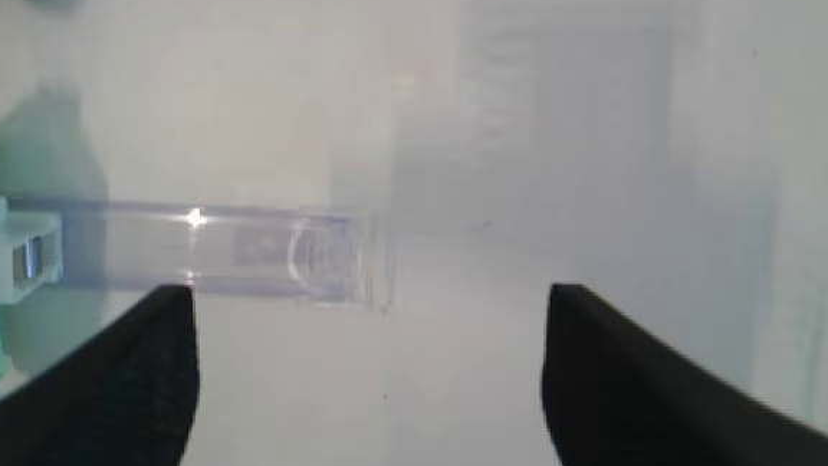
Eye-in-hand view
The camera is 266 millimetres above the table.
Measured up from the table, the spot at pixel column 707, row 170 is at 0 millimetres.
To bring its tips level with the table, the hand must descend 149 millimetres.
